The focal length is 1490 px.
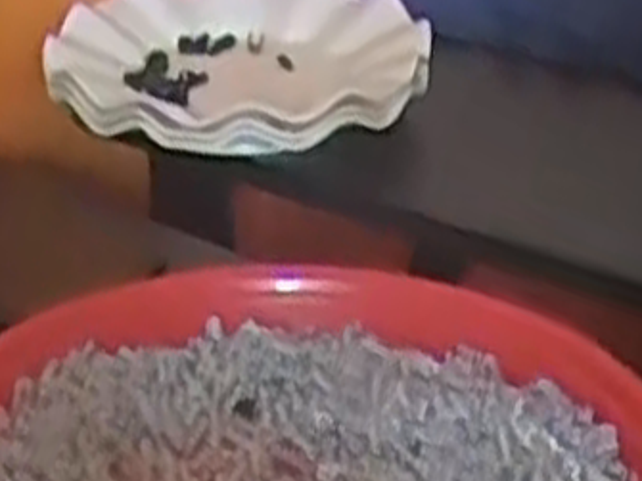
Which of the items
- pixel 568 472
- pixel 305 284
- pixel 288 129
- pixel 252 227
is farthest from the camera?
pixel 252 227

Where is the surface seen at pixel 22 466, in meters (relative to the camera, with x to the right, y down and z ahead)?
(-0.092, 0.070, 0.454)

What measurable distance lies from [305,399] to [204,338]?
4.8 cm

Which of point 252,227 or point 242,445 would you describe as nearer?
point 242,445

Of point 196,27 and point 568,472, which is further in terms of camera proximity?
point 196,27

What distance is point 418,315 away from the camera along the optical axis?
530 millimetres

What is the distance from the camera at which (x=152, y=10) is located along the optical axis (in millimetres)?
773

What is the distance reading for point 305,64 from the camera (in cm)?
73.2

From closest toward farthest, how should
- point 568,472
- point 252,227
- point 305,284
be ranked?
point 568,472
point 305,284
point 252,227

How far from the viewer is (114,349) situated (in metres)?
0.514

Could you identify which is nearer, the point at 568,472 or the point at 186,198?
the point at 568,472

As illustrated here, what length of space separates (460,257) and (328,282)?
0.439ft

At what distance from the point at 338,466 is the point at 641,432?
9.5 centimetres

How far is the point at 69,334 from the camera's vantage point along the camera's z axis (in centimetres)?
50.9

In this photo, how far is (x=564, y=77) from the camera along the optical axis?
818 mm

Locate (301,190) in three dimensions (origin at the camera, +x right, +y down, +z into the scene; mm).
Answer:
(-9, -23, 689)

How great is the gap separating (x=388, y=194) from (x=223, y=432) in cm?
22.0

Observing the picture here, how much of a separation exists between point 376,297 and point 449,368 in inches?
1.69

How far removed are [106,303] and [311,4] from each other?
301 millimetres

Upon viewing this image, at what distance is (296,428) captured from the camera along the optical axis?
48.7 cm

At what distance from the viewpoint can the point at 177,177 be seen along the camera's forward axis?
72.6 centimetres

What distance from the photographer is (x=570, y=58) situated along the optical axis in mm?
814

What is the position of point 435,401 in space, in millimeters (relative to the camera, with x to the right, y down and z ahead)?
(37, 51, 478)
